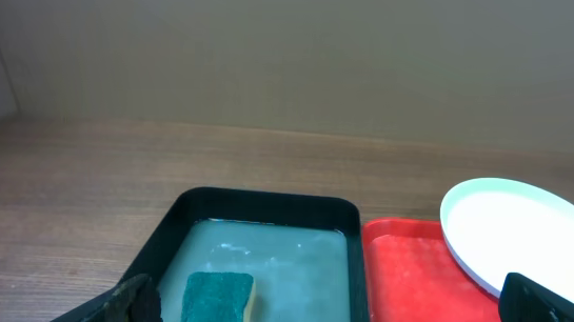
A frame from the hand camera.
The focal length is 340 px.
Prompt: Judged from the camera's view, is the sentence 'the green sponge is not on the gripper's left' true or false?
Response: false

Prompt: Which thirds line could the plate seen at (515, 229) reach without crossing the centre of the frame: right or left?
Response: right

Prompt: Measuring x from the photo's centre, increasing to the left, is the plate seen at (515, 229)'s horizontal error negative or positive?
Response: negative

Prompt: Which edge of the green sponge, right or left as the camera sees it, should a person grab to hold it at the end nearest the gripper?
Response: right

